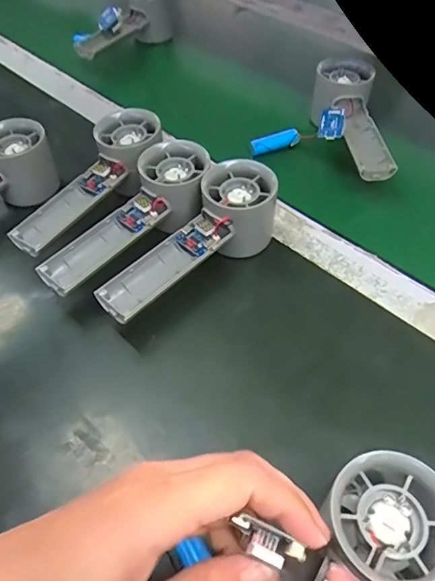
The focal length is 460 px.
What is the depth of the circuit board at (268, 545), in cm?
18.4
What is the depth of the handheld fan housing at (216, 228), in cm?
34.2
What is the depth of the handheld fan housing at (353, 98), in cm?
44.4
